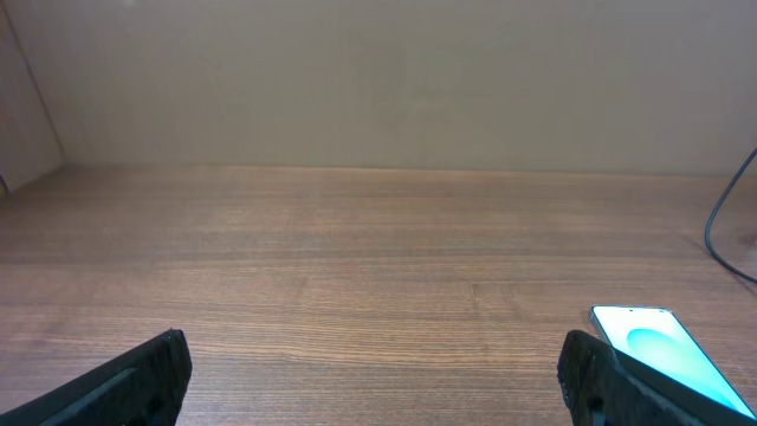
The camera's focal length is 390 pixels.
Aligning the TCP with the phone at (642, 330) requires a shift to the right.
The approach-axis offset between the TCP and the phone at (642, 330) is 17 centimetres.
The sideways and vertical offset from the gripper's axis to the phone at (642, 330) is 22 centimetres to the right and 16 centimetres down.
